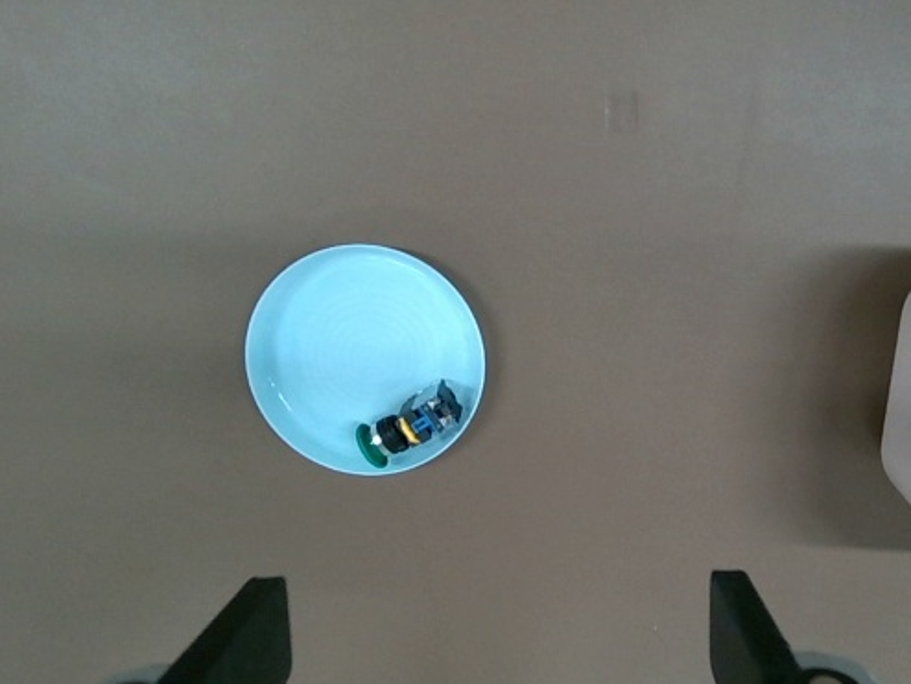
Advance the TCP 10 inches along its approach direction: would it remain short of the light blue plate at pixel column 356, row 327? (yes/no)
Yes.
The gripper should point straight at the light blue plate. How far must it move in each in-plane direction?
5.7 inches to the left; 0.8 inches up.
